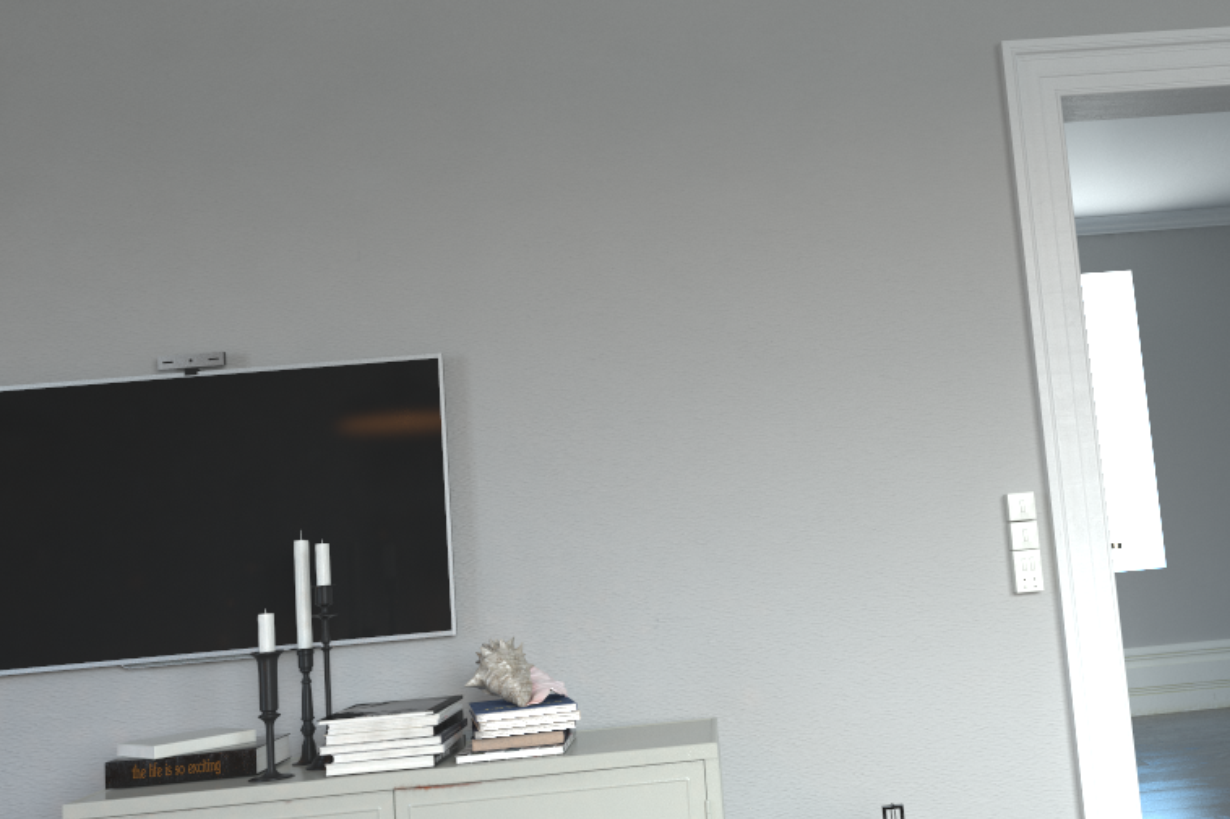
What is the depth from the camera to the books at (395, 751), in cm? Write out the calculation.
Edges: (324, 756), (466, 733)
Real span parallel to the image plane ≈ 27.3 cm
Span in pixels = √((466 − 324)² + (756 − 733)²) = 144 px
Focal length ≈ 1440 px
Distance = focal length × real span ÷ span in pixels = 1440 × 27.3 ÷ 144 = 273.0 cm
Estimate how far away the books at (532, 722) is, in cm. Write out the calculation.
Edges: (475, 728), (580, 716)
Real span parallel to the image plane ≈ 20.1 cm
Span in pixels = √((580 − 475)² + (728 − 716)²) = 106 px
Distance = focal length × real span ÷ span in pixels = 1440 × 20.1 ÷ 106 = 273.1 cm
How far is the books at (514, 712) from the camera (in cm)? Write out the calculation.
Edges: (470, 710), (576, 704)
Real span parallel to the image plane ≈ 20.3 cm
Span in pixels = √((576 − 470)² + (710 − 704)²) = 106 px
Distance = focal length × real span ÷ span in pixels = 1440 × 20.3 ÷ 106 = 275.8 cm
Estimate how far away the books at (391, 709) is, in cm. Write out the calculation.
Edges: (320, 720), (462, 708)
Real span parallel to the image plane ≈ 27.0 cm
Span in pixels = √((462 − 320)² + (720 − 708)²) = 143 px
Distance = focal length × real span ÷ span in pixels = 1440 × 27.0 ÷ 143 = 271.9 cm
